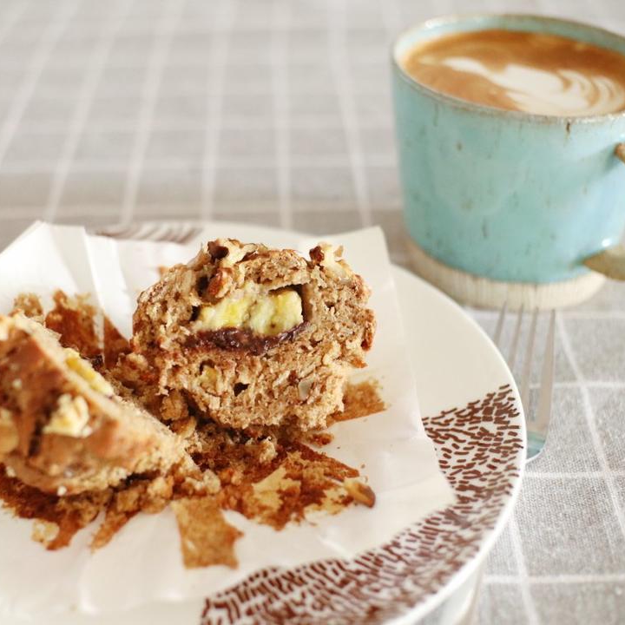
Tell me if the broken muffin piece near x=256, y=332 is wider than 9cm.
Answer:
No.
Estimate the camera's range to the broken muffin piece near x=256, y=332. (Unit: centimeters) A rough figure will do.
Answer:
Approx. 30cm.
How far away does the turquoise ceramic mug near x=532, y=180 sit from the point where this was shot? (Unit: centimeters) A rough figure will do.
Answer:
Approx. 34cm.
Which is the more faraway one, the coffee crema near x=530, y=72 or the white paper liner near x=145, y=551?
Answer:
The coffee crema.
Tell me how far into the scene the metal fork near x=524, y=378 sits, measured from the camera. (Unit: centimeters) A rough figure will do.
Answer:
Approx. 33cm.
